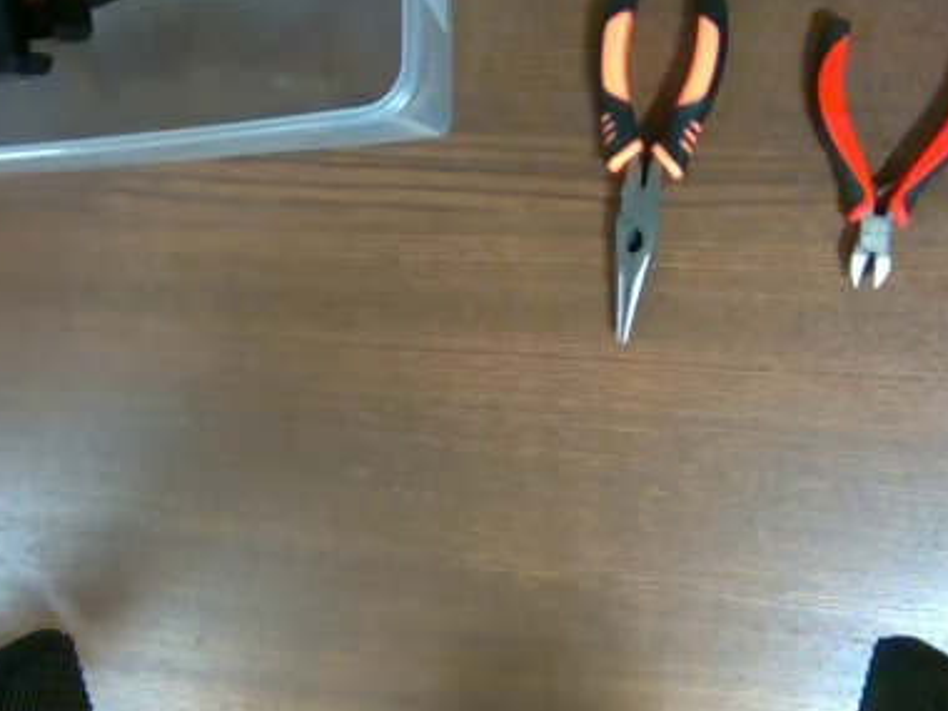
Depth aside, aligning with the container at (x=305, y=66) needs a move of 8.4 cm left and 4.7 cm up.
